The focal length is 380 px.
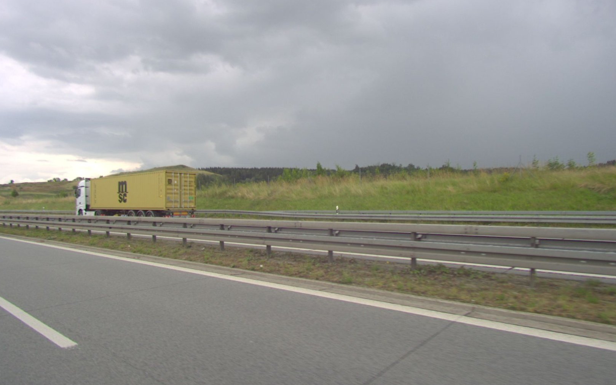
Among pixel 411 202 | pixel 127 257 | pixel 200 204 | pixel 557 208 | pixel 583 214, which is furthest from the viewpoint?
pixel 411 202

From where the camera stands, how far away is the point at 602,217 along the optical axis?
17.7 metres

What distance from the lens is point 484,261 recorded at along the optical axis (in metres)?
6.36

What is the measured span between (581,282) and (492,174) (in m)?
20.7

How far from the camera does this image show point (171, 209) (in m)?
24.1

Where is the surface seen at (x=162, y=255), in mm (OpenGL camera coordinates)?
(-4447, -1861, -11364)

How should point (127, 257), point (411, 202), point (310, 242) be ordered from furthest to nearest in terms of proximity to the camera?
point (411, 202) → point (127, 257) → point (310, 242)

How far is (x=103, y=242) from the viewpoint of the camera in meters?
15.4

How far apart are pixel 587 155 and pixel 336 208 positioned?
19.1 m

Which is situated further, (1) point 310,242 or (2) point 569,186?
(2) point 569,186

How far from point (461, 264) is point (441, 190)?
63.0 feet

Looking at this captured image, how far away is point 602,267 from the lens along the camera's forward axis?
17.9ft

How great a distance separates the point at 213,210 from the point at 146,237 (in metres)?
9.05

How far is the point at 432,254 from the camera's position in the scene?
691 cm

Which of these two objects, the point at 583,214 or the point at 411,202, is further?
the point at 411,202

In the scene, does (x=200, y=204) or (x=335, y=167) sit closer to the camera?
(x=200, y=204)

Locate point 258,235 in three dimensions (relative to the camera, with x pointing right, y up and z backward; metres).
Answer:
(-1.30, -1.08, -9.78)

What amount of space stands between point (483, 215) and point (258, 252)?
1484cm

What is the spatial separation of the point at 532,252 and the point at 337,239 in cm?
358

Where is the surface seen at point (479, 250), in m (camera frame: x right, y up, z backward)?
(2.86, -0.94, -6.46)

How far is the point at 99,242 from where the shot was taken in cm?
1544

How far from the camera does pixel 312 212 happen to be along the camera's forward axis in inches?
1116

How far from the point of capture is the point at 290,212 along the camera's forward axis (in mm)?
29563
